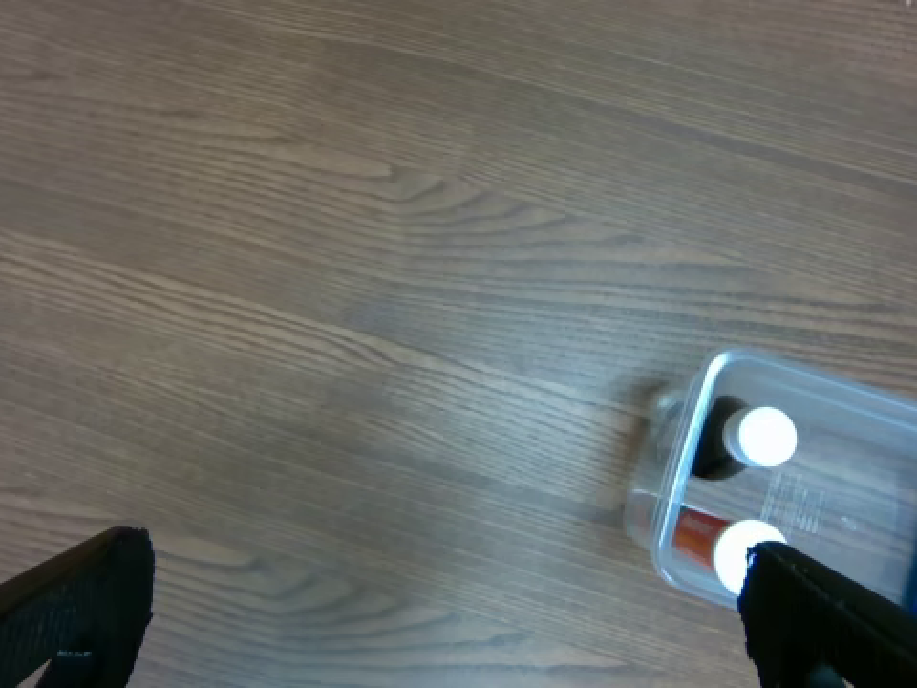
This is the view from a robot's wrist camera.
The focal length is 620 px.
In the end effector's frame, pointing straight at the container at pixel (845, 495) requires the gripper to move down.
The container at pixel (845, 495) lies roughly 43.2 cm from the fingertips.
